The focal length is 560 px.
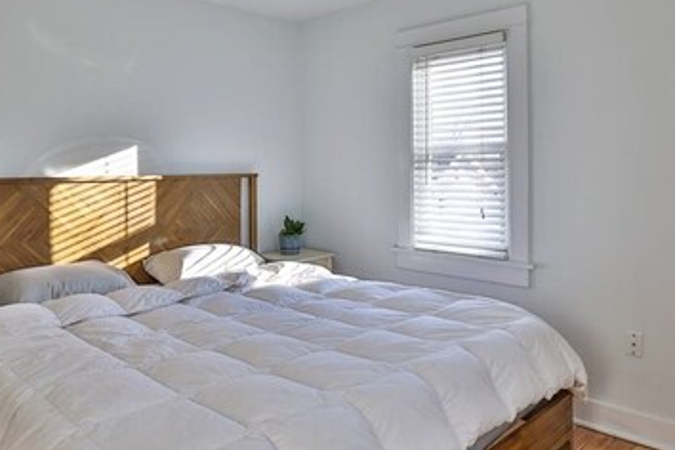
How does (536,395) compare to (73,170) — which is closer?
(536,395)

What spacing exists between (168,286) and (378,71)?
214cm

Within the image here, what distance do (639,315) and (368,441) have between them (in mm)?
2016

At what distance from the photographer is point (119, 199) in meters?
3.35

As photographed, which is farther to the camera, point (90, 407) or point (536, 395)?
point (536, 395)

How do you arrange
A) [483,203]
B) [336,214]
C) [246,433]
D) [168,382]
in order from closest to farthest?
[246,433]
[168,382]
[483,203]
[336,214]

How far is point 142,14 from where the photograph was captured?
3474mm

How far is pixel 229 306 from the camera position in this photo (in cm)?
278

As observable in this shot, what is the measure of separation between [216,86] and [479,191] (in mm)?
1957

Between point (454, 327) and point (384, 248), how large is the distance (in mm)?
1707

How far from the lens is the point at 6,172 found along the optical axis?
9.57ft

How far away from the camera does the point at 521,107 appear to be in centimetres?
332

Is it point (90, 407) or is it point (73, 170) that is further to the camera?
point (73, 170)

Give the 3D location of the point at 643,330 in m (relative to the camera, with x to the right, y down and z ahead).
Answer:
(1.51, 0.51, 3.06)

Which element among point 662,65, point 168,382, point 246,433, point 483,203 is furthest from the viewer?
point 483,203

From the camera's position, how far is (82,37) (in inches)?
126

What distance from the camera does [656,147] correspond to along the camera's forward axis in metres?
2.93

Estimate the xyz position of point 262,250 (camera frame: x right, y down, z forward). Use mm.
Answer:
(-603, 190, 4389)

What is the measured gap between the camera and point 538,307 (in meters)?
3.39

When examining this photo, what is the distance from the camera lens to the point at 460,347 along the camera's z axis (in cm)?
219

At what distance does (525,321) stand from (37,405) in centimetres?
191

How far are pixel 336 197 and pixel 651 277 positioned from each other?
214 centimetres

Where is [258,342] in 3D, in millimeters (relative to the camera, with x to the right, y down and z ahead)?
(-316, 446, 2213)
